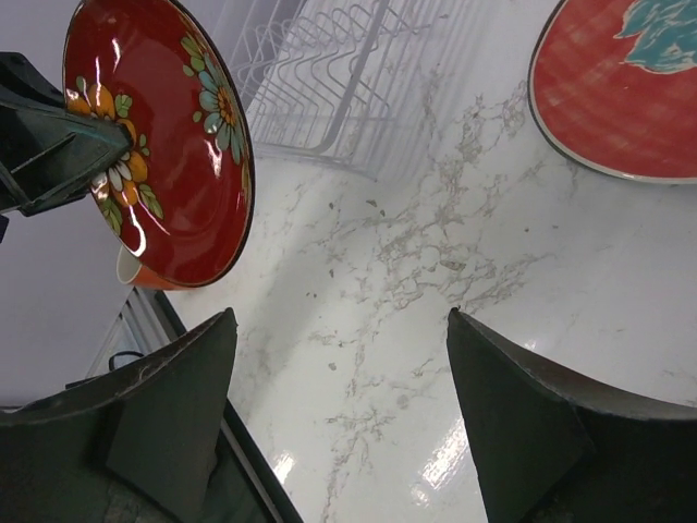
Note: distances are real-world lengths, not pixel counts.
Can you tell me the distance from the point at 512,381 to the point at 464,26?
0.47 meters

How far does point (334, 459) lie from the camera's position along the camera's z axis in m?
0.42

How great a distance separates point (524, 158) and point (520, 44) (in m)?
0.12

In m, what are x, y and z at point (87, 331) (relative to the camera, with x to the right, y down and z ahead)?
(-0.476, 0.127, 0.775)

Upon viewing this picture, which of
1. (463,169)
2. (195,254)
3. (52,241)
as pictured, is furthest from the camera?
(52,241)

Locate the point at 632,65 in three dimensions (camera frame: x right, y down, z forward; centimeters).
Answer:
(21.1, -14.5, 31.1)

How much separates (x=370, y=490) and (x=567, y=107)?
1.206 feet

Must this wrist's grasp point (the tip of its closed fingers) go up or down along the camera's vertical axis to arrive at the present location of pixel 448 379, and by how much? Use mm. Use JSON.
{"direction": "down", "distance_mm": 82}

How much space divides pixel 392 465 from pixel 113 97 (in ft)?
1.18

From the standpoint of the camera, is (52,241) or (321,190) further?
(52,241)

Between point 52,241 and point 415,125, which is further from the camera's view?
point 52,241

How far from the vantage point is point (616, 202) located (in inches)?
12.73

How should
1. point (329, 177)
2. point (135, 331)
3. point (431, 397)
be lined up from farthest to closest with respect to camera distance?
1. point (135, 331)
2. point (329, 177)
3. point (431, 397)

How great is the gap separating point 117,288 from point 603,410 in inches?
33.15

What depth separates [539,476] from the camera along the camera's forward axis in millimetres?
79

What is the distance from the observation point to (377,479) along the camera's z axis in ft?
1.28

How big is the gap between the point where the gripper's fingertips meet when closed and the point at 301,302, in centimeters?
36.4

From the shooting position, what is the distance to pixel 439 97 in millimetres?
456

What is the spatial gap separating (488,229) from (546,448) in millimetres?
327

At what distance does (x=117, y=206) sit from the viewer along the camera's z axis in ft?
0.90

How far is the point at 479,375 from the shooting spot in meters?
0.11

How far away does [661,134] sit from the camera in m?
0.28

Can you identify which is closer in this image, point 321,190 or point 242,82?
point 321,190

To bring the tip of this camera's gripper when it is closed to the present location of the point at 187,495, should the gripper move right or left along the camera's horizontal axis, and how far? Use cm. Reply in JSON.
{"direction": "left", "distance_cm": 3.7}

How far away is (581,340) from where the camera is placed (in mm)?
315

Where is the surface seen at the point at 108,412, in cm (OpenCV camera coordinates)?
(-4.0, 2.5, 7.0)

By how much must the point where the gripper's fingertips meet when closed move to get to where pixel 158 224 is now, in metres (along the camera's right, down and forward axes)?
(-0.114, -0.044, 0.112)
